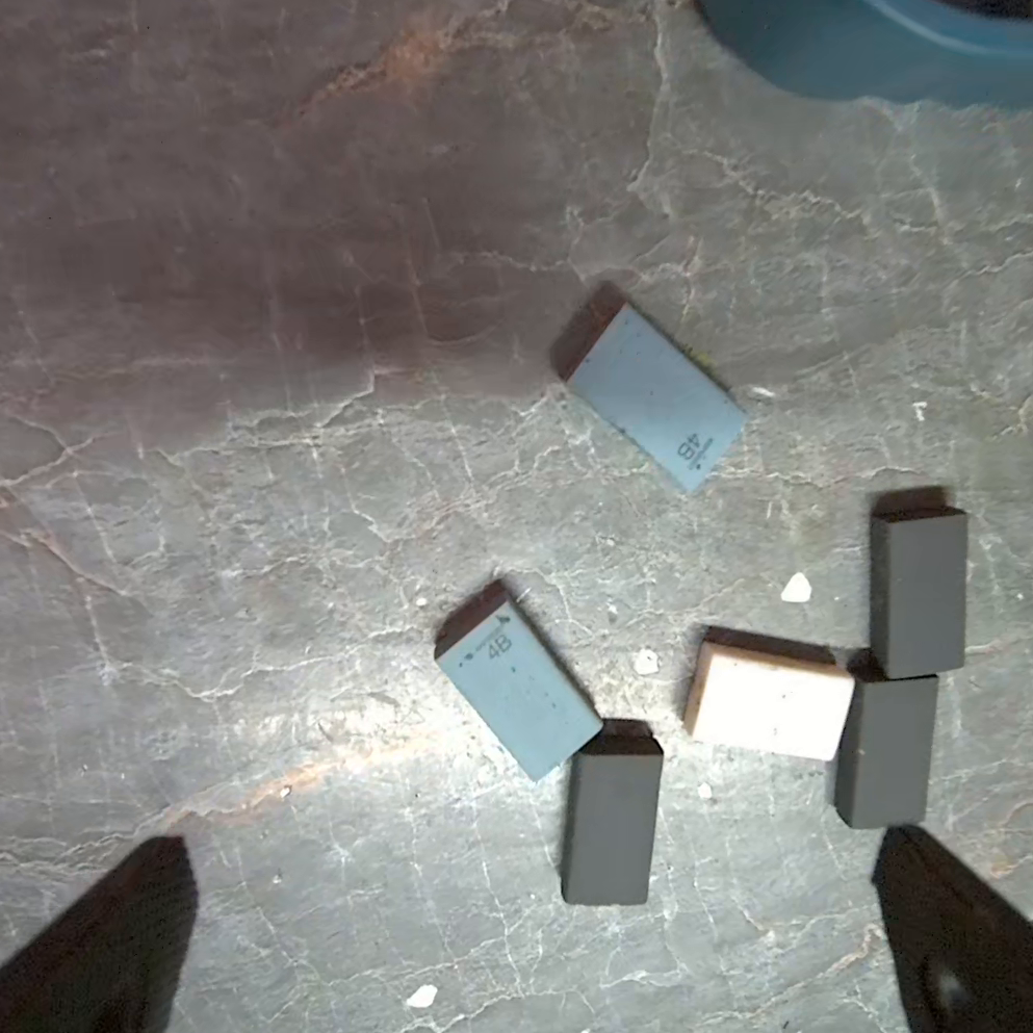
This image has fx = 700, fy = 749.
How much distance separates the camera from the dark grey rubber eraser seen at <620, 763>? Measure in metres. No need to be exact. 0.20m
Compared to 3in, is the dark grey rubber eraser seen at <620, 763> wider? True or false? False
